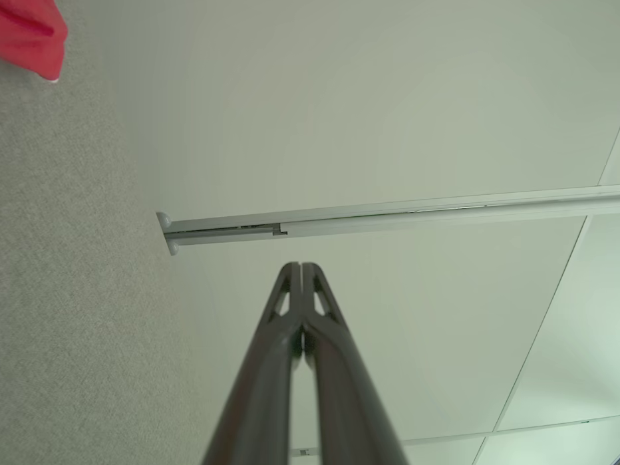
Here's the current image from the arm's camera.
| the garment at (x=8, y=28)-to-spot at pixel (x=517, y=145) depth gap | 22.5 in |
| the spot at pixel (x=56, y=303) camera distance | 7.9 in |
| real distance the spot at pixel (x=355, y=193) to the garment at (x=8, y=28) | 25.7 in |
